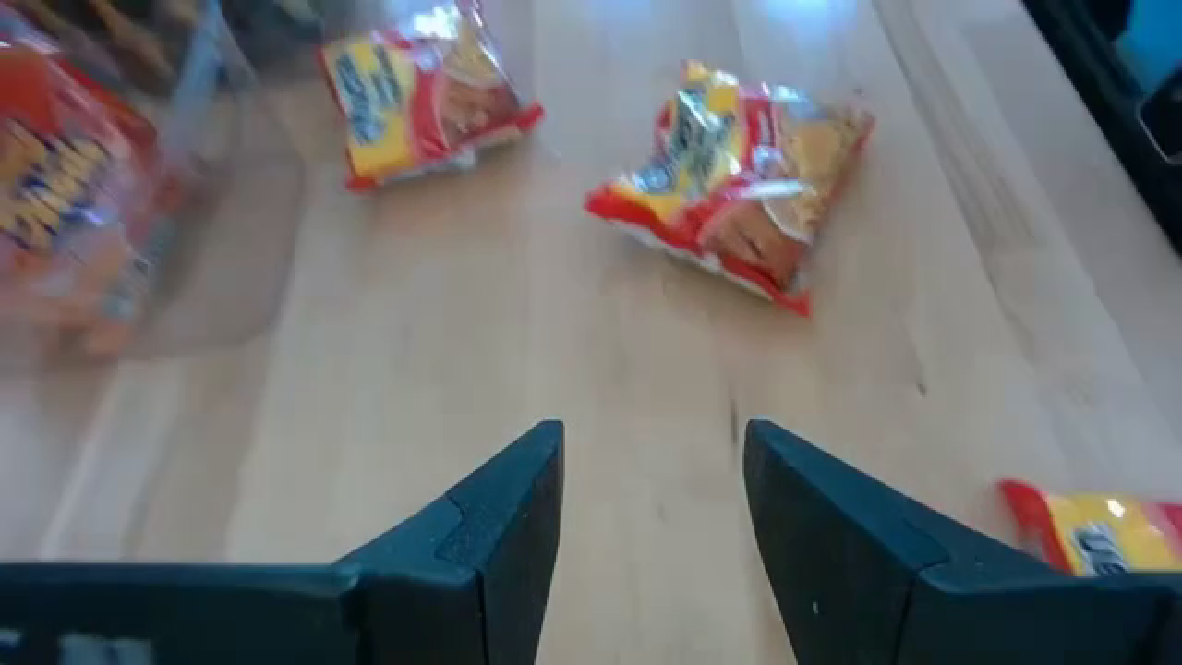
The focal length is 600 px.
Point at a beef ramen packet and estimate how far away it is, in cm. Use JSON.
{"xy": [433, 104], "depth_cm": 35.0}
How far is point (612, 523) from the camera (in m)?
0.264
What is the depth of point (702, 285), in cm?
31.7
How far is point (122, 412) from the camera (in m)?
0.316
